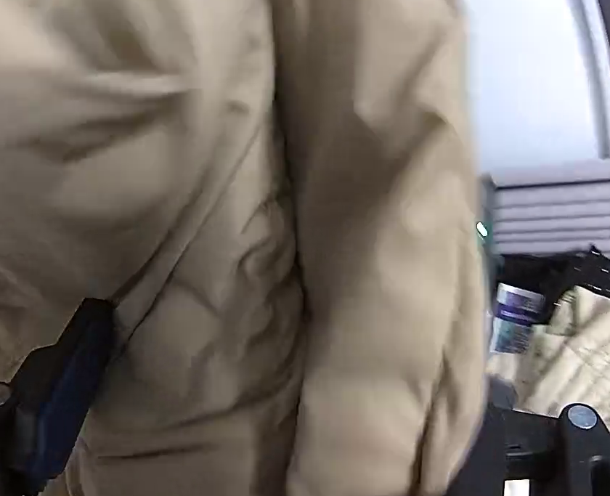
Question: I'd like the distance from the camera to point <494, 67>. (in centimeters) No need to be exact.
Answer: approximately 99 cm

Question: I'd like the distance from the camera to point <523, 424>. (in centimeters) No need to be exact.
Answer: approximately 8 cm

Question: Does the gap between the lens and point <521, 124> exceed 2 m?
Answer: no

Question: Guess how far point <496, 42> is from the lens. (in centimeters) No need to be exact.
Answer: approximately 96 cm

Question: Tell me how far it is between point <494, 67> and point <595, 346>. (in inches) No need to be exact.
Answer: approximately 28 in

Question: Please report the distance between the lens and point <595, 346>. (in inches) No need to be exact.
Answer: approximately 26 in

